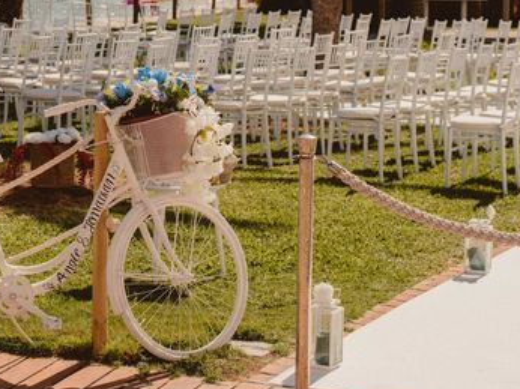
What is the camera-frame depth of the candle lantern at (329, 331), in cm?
536.3
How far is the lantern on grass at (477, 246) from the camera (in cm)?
707.0
